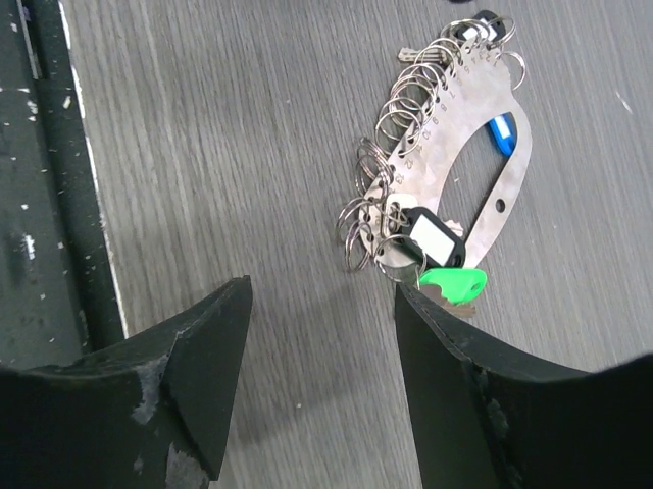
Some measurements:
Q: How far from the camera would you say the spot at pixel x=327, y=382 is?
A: The spot at pixel x=327, y=382 sits about 17.1 centimetres away.
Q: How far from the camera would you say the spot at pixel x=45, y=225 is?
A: The spot at pixel x=45, y=225 sits about 13.3 centimetres away.
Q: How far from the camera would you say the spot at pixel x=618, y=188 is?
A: The spot at pixel x=618, y=188 sits about 29.2 centimetres away.
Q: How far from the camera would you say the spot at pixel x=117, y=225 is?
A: The spot at pixel x=117, y=225 sits about 14.3 centimetres away.
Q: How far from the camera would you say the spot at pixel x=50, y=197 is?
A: The spot at pixel x=50, y=197 sits about 13.5 centimetres away.
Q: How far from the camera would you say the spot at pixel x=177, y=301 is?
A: The spot at pixel x=177, y=301 sits about 14.8 centimetres away.
